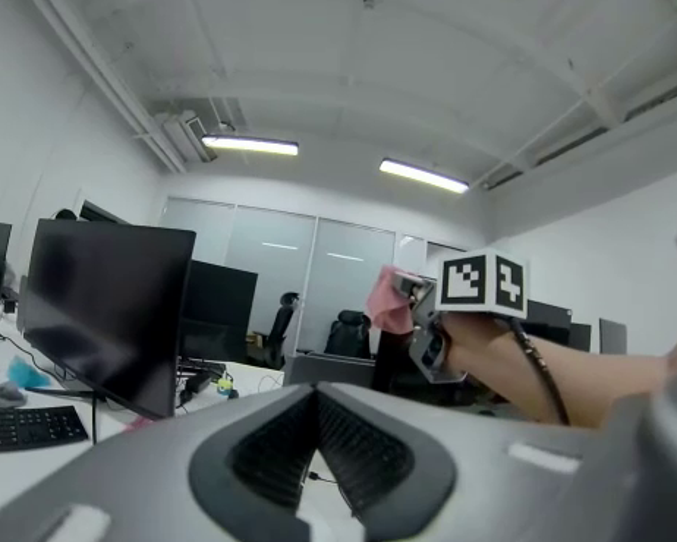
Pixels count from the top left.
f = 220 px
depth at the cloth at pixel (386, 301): 0.37 m.
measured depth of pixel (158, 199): 2.65 m.
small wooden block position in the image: Not in view.
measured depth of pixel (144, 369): 0.29 m.
